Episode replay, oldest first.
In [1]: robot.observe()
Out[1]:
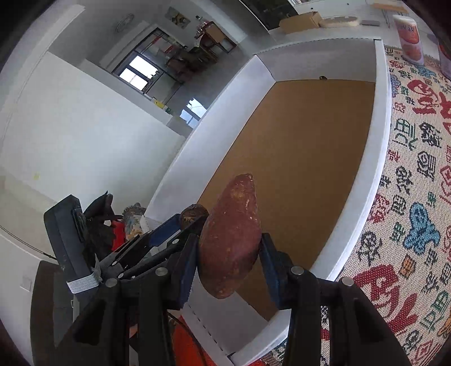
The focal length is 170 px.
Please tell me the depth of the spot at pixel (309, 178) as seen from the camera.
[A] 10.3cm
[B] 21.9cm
[B]
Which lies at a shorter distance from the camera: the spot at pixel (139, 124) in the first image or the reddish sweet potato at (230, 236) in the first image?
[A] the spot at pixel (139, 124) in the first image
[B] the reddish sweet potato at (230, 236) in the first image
[B]
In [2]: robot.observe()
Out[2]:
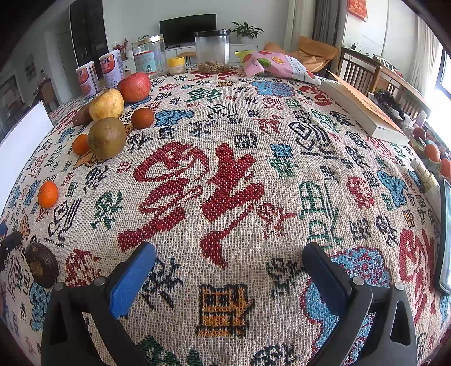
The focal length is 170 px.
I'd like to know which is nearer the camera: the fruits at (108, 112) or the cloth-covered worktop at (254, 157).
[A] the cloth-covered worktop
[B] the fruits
[A]
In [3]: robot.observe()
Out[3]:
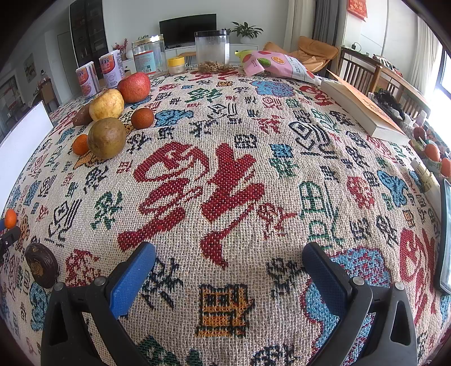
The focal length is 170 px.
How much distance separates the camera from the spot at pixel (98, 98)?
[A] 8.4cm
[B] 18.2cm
[B]
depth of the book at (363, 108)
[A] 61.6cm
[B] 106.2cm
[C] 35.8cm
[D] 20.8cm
[D]
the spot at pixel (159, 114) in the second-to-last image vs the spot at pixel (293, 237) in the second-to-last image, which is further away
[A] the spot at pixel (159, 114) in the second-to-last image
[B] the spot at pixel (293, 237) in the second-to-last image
[A]
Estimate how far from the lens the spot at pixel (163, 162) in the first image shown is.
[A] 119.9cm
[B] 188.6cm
[B]
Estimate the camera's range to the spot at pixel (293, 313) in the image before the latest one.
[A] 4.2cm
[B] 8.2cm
[B]
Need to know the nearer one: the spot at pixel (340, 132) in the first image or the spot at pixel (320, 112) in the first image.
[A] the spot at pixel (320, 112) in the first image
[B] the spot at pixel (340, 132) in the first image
[B]
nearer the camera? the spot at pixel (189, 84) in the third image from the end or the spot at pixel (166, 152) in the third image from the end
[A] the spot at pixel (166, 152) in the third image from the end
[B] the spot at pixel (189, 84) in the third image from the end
[A]
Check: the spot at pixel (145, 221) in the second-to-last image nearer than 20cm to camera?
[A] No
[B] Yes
[B]
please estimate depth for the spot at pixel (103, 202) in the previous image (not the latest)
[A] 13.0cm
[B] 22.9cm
[A]
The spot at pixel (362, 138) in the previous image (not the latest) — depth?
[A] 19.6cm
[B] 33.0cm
[A]
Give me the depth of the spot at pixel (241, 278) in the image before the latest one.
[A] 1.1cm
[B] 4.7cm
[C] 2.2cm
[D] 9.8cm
[D]
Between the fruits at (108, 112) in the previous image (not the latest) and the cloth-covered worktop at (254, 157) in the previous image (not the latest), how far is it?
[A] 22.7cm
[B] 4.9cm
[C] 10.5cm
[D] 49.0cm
[A]
